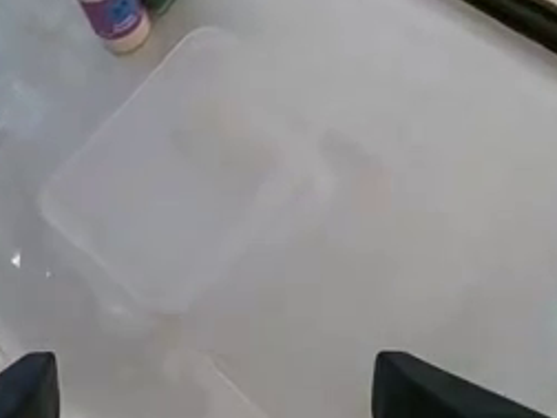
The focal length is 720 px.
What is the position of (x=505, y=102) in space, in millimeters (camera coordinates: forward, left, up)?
(556, -159, 75)

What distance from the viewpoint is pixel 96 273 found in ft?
1.767

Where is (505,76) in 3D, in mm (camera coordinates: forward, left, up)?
(565, -161, 95)

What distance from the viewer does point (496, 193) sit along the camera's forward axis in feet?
1.736

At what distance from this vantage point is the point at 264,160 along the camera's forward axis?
560 millimetres

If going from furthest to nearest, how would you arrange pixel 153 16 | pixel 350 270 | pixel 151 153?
1. pixel 153 16
2. pixel 151 153
3. pixel 350 270

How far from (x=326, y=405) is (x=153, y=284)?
0.500ft

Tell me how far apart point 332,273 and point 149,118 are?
0.199 meters

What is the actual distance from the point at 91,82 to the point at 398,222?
0.283 meters

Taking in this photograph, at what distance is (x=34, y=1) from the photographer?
25.87 inches

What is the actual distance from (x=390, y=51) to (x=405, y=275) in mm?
181

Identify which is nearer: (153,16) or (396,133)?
(396,133)

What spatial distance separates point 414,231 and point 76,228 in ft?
0.835

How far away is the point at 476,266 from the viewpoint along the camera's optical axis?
0.510 m

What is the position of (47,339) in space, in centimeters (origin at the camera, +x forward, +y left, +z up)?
(52.1, 17.5, -9.8)

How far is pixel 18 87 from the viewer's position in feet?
2.032

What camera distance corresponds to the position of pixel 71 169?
0.578 meters

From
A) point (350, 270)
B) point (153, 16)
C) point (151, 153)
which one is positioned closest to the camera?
point (350, 270)

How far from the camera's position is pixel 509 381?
0.477 meters

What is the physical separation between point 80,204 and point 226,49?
17.6 centimetres

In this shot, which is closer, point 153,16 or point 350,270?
point 350,270

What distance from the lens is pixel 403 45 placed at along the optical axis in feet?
1.923

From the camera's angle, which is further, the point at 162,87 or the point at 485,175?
the point at 162,87
